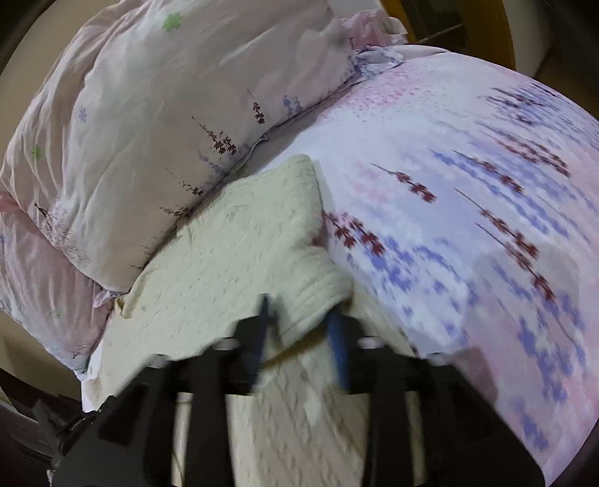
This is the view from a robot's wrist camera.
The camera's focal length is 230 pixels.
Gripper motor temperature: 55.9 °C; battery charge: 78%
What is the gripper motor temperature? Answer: The gripper motor temperature is 55.9 °C.
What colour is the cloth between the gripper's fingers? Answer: Cream or off-white
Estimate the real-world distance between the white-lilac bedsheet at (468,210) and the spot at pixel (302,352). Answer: 12.8 cm
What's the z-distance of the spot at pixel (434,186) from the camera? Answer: 13.0 cm
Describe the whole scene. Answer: A black two-fingered gripper reaches in from the bottom of the view towards a pale piece of fabric lying on a bed. The bed has a sheet printed with flowers and sprigs, and pillows in patterned covers lie on the left. Part of a wooden item of furniture shows at the top right.
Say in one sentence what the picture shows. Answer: A robot gripper is at a piece of pale cloth on a bed with patterned pillows and a floral sheet.
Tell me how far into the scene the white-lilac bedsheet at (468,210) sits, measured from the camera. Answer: 11.0 cm
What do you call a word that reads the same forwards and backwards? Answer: It is called a palindrome.
